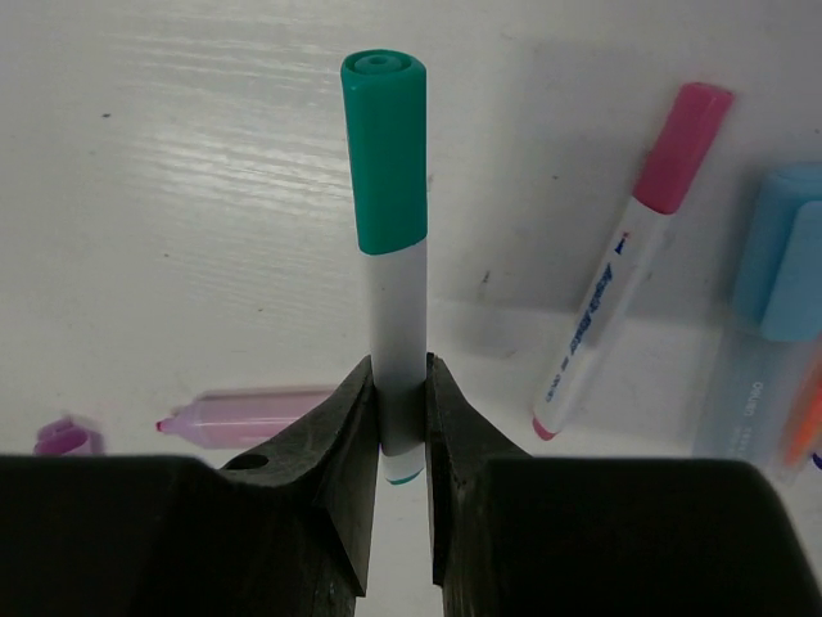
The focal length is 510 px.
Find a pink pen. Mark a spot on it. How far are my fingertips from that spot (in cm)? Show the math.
Where the fingertips would meet: at (402, 368), depth ≈ 14.9 cm
Pink pen: at (700, 106), depth ≈ 12.1 cm
Ahead = object depth − fingertip depth = 12.1 − 14.9 = -2.8 cm
Right of the fingertips ≈ 7.3 cm
Down from the fingertips ≈ -6.7 cm
Distance = √(ahead² + right² + down²) = √((-2.8)² + 7.3² + (-6.7)²) = 10.3 cm
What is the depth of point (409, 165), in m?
0.092
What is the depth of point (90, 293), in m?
0.200
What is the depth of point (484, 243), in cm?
15.7
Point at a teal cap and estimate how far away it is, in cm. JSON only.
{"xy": [383, 82], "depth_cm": 8.1}
